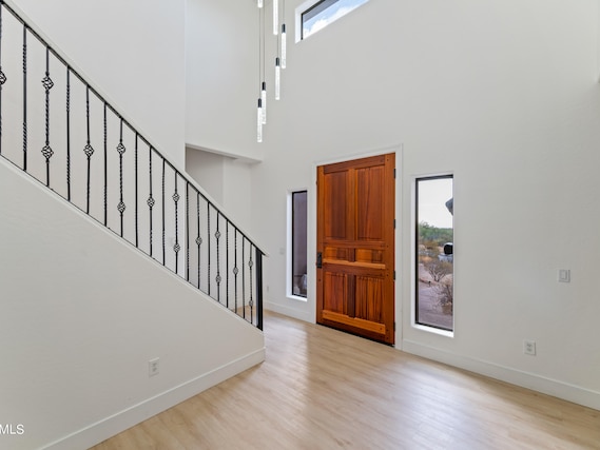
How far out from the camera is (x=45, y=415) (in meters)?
1.69

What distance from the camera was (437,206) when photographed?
3511mm

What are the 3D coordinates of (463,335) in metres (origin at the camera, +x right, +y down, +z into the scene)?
(1.76, 1.20, 3.17)

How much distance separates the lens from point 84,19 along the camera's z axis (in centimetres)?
305

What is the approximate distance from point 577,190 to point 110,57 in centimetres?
503

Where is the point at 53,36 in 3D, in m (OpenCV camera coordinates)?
(-2.59, -1.98, 2.84)

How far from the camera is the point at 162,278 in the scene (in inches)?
89.4

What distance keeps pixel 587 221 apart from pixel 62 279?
13.5 ft

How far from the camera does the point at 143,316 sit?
2146 millimetres

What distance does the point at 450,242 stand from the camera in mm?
3379

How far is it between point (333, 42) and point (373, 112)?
138 centimetres

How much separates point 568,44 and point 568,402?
10.4 feet

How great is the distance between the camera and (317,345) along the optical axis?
3685 mm

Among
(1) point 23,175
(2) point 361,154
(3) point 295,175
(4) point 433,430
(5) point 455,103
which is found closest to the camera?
(1) point 23,175

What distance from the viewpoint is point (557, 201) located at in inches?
107

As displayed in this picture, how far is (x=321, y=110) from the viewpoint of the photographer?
4.45 m

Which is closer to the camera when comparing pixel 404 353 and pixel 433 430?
pixel 433 430

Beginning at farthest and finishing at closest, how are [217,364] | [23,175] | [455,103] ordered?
[455,103] > [217,364] > [23,175]

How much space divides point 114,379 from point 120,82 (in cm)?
326

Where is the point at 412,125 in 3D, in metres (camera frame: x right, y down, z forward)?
(1.38, -1.22, 3.56)

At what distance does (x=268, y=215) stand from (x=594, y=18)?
4.39m

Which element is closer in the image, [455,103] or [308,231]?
[455,103]

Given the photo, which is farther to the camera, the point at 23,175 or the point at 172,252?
the point at 172,252
